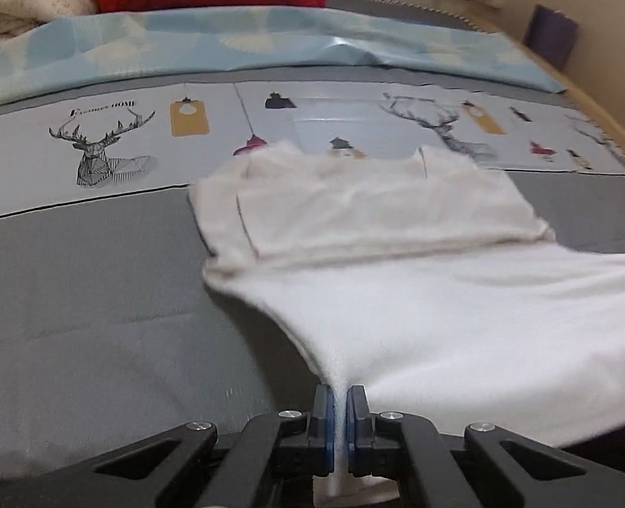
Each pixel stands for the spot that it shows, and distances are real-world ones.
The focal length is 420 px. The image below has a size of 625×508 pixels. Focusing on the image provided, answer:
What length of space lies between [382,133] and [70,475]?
2.426 feet

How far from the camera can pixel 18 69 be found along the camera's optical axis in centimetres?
71.0

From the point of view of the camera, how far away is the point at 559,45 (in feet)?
4.64

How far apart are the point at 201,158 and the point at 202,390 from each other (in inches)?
14.34

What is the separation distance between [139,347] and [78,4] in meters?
0.89

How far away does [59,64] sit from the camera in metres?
0.72

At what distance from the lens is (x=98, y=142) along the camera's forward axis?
1.972 feet

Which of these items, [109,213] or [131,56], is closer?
[109,213]

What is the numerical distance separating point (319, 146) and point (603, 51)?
148.9 cm

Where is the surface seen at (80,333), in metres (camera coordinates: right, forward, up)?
(-0.241, 0.383, -0.076)

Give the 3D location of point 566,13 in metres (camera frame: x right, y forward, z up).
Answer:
(1.078, 1.381, 1.103)

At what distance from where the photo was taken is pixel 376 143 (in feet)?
2.32

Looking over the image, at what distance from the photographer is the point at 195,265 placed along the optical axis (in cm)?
46.8

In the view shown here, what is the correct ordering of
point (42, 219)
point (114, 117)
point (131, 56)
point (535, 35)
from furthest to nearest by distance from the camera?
point (535, 35) → point (131, 56) → point (114, 117) → point (42, 219)

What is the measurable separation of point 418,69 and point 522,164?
0.40 metres

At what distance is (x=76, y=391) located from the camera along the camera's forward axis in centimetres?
34.0

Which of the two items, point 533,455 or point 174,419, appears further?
point 174,419

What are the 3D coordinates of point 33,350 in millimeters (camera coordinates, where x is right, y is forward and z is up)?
(-291, 358, -90)

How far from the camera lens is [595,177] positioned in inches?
32.11

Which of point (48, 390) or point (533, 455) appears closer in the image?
point (533, 455)

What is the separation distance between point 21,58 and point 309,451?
104.4 centimetres

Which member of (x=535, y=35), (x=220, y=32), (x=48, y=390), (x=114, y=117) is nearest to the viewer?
(x=48, y=390)

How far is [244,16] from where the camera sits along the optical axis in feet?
2.99
